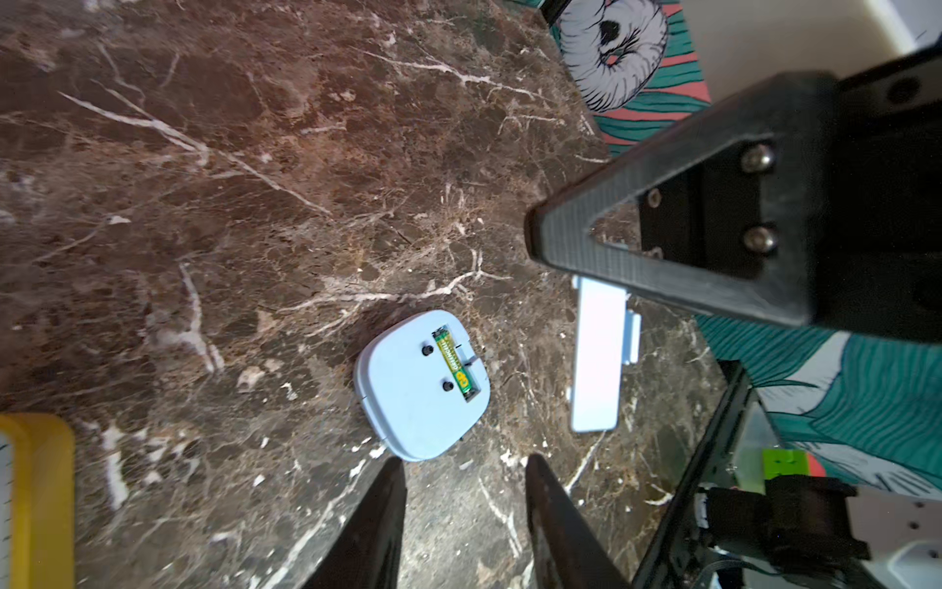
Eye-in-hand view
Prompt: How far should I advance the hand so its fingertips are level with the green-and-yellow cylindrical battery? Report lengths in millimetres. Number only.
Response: 143

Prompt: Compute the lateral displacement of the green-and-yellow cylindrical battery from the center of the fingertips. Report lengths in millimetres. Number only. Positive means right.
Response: -6

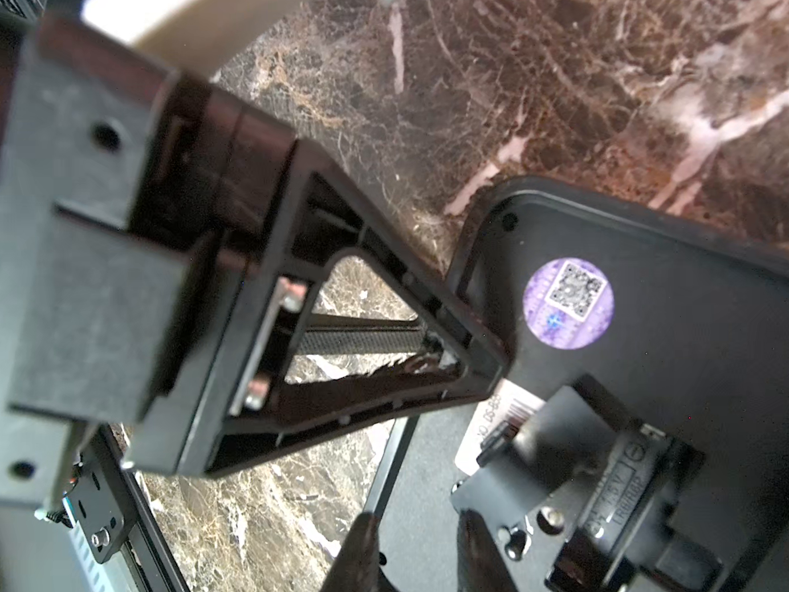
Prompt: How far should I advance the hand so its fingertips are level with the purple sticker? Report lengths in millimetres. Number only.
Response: 32

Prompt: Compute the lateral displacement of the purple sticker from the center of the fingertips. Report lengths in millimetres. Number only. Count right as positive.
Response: +42

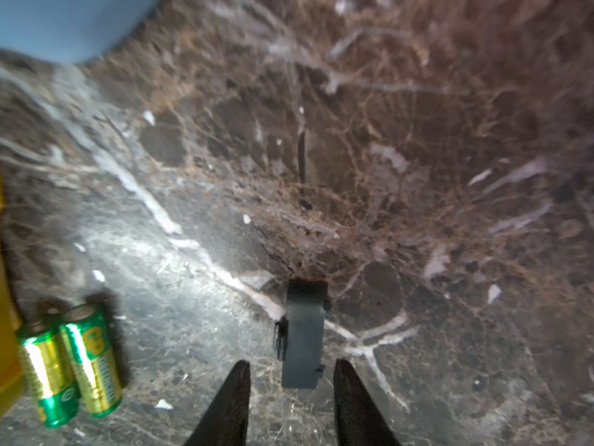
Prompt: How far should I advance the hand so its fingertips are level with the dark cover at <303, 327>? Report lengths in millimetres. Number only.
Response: 18

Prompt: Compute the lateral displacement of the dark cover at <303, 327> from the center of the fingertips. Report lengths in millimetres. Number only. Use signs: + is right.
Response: +5

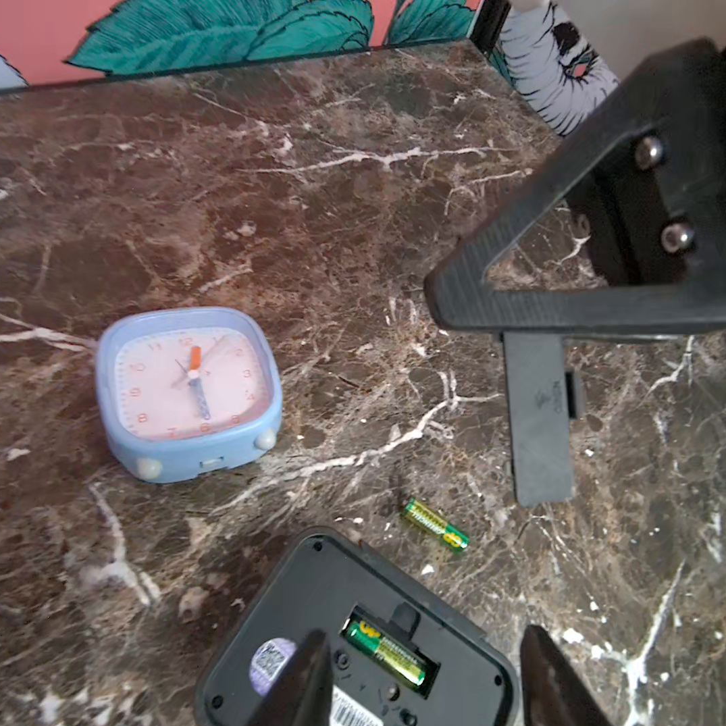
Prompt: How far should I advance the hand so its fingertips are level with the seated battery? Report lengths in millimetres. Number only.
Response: 96

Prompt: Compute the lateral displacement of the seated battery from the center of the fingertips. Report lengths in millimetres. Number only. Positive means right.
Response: -15

